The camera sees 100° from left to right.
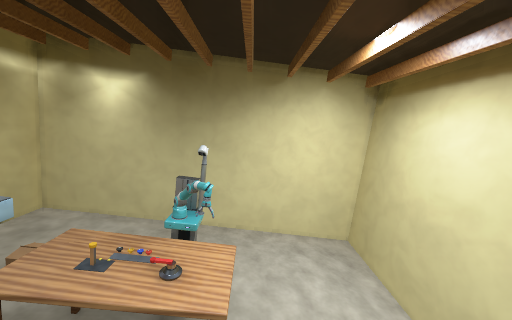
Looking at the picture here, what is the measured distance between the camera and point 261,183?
372.9 centimetres

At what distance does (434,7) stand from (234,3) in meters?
1.439

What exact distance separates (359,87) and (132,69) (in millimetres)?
3621

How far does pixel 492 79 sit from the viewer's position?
182.5cm

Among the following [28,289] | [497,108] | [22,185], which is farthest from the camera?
[22,185]

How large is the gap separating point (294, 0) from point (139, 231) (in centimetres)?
359.6

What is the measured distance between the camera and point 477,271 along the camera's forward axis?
176.4 cm

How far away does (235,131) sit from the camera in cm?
357.8

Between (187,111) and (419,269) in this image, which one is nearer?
(419,269)

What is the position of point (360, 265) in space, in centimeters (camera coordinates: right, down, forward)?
(155.4, 156.9, 321.6)

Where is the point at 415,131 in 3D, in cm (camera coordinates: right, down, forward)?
(192.9, -34.5, 261.4)

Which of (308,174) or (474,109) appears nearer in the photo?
(474,109)

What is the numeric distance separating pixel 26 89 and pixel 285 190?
169.25 inches

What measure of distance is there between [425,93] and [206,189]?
106.95 inches

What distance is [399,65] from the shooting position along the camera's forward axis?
2.540 metres

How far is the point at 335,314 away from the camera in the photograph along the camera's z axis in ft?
7.492

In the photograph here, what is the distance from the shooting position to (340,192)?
377.7 cm

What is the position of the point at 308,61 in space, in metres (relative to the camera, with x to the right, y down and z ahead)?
(0.761, -1.428, 3.135)

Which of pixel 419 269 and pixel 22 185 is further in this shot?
pixel 22 185

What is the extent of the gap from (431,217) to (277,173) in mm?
2092

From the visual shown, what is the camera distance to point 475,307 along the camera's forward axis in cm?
174.7

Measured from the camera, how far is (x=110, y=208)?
3763 millimetres

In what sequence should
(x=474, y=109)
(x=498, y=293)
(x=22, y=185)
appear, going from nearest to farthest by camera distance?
(x=498, y=293) < (x=474, y=109) < (x=22, y=185)
